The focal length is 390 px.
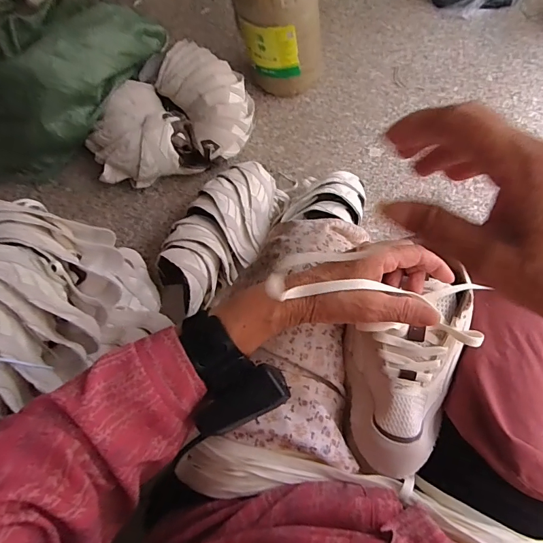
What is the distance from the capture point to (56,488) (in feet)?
0.866

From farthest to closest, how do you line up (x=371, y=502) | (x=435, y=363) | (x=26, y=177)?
1. (x=26, y=177)
2. (x=435, y=363)
3. (x=371, y=502)

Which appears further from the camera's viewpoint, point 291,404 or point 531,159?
point 291,404

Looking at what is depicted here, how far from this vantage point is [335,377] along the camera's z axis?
38.3cm

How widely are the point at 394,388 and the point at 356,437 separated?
0.207 ft

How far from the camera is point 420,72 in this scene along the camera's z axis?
1.077 meters

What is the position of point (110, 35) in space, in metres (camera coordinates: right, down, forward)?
(-0.351, -0.539, 0.952)

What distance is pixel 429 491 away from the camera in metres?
0.349

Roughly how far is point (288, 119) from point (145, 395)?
0.929m

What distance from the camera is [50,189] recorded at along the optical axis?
107.8 centimetres

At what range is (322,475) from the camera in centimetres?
34.8

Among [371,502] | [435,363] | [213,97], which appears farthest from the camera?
[213,97]

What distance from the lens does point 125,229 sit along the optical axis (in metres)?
1.013

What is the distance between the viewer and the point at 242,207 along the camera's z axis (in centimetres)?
86.1

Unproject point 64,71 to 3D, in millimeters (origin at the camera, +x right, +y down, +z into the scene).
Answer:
(-426, -430, 912)

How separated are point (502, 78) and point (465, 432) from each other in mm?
1091

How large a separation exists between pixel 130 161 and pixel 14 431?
795 mm

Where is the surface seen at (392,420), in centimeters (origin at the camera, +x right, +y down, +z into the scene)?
(11.2, 13.3, 34.1)

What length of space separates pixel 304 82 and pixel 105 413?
1.012 metres

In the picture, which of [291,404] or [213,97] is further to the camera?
[213,97]

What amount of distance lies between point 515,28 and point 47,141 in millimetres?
1351

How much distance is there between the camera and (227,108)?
0.954m

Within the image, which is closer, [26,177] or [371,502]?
[371,502]
